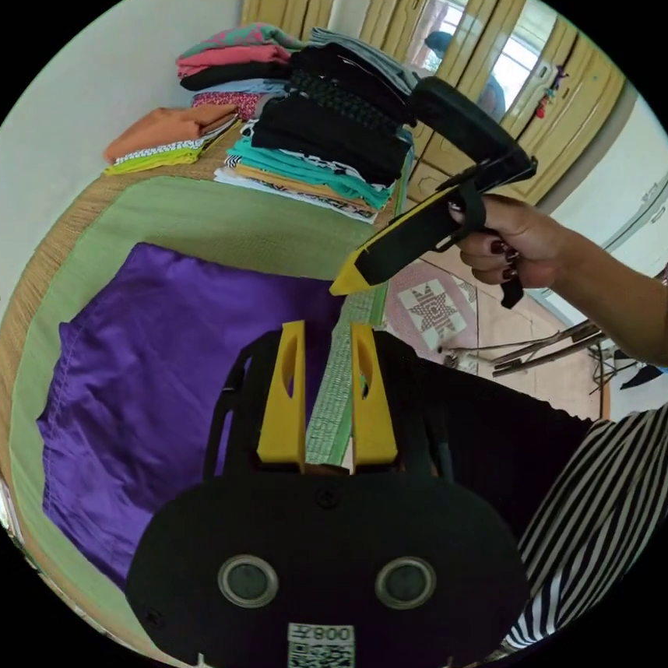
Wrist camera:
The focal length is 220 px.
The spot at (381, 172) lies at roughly 317 mm from the camera.
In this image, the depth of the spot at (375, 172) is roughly 321 mm.
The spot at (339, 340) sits 301 mm from the camera.
